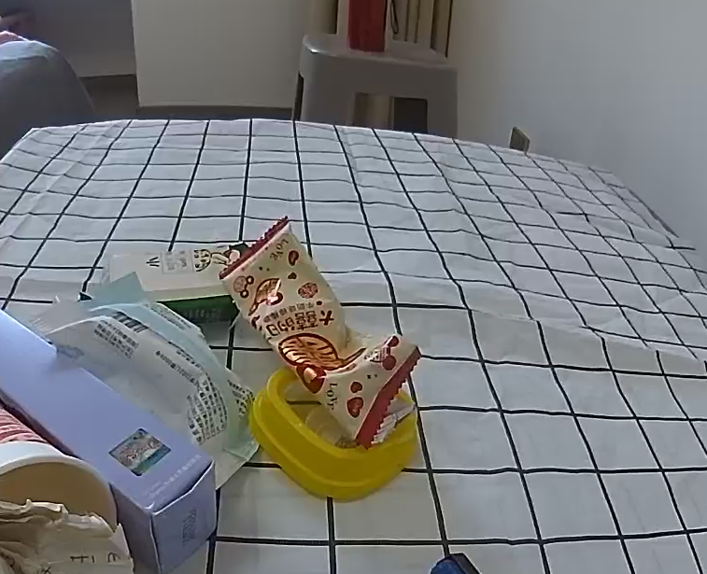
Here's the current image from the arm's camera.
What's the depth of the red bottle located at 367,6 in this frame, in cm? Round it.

Maybe 102cm.

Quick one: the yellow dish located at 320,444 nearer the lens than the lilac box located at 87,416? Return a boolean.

false

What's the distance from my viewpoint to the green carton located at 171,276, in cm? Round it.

Around 30cm.

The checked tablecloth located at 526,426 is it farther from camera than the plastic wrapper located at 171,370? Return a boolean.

true

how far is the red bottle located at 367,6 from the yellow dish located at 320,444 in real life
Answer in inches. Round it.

39in or so.

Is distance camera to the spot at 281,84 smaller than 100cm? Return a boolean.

false

